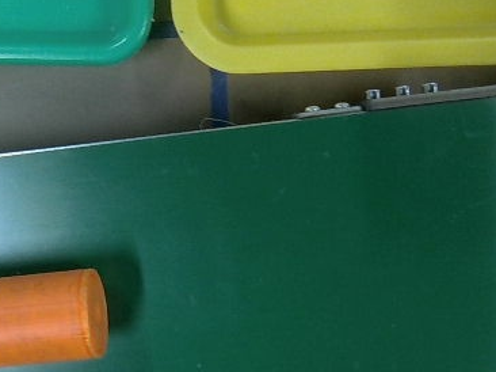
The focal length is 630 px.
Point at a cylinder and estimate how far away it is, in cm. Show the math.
Position in the image: (31, 318)
Edge pixels: (12, 277), (20, 364)
Apparent size = √((20 − 12)² + (364 − 277)²) = 87 px
Physical size ≈ 4.4 cm
Depth = focal length × physical size ÷ apparent size = 630 × 4.4 ÷ 87 = 31.9 cm
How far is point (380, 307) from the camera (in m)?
0.332
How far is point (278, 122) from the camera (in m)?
0.315
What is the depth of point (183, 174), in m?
0.321
